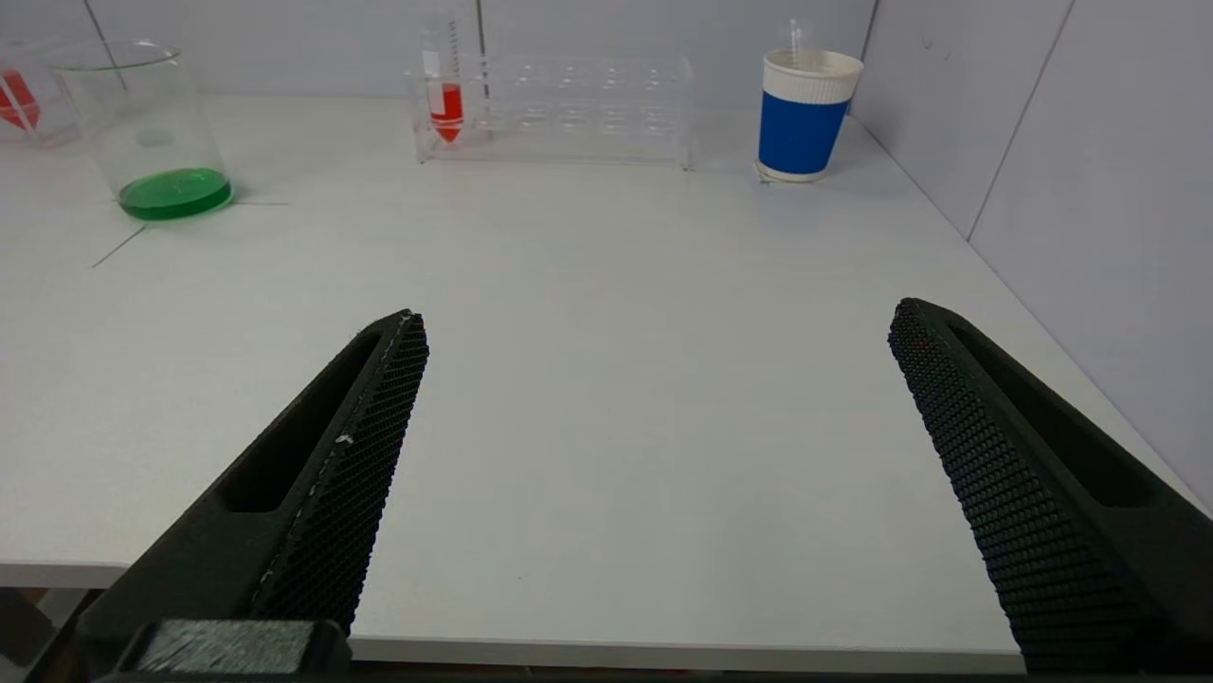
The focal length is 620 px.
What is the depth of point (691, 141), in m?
0.588
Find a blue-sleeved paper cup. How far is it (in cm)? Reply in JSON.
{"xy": [806, 96], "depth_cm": 47.0}
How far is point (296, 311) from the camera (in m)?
0.363
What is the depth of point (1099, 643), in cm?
7.1
